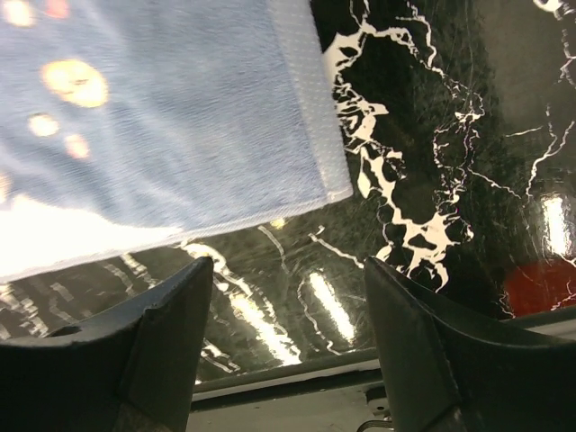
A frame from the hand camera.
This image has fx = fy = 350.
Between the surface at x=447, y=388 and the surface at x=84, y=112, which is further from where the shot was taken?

The surface at x=84, y=112

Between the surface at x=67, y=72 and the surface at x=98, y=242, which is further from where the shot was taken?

The surface at x=98, y=242

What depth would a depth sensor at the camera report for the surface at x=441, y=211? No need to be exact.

About 20 cm

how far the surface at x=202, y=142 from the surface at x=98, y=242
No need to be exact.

About 11 cm

